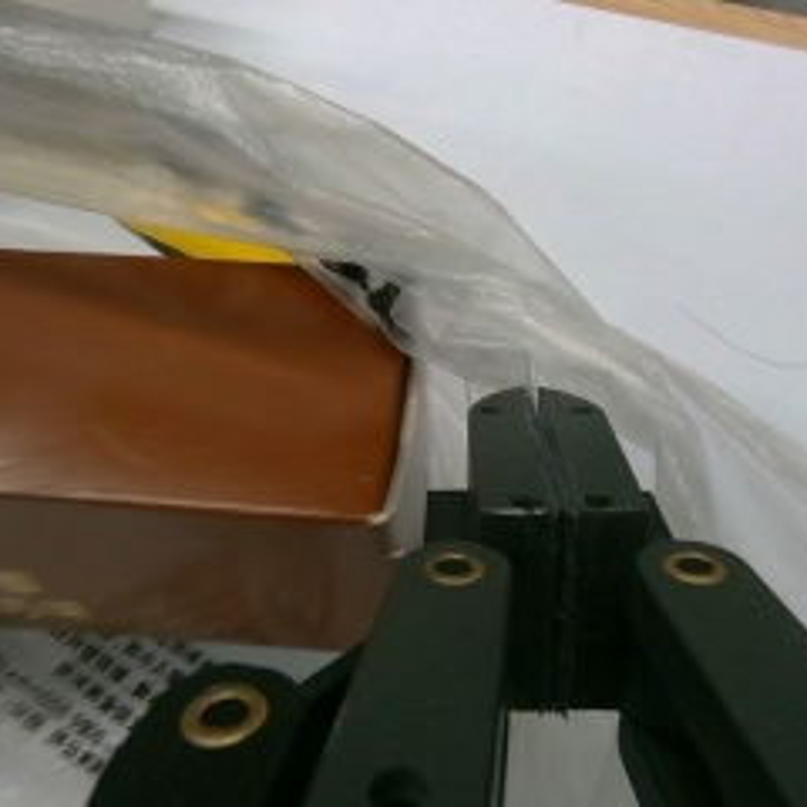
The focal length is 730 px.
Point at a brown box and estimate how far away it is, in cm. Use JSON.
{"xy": [79, 438], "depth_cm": 10.1}
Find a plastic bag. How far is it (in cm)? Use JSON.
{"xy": [247, 173], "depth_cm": 16.5}
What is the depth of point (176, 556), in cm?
11.6
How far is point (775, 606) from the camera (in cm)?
6.6
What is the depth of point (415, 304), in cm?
14.0
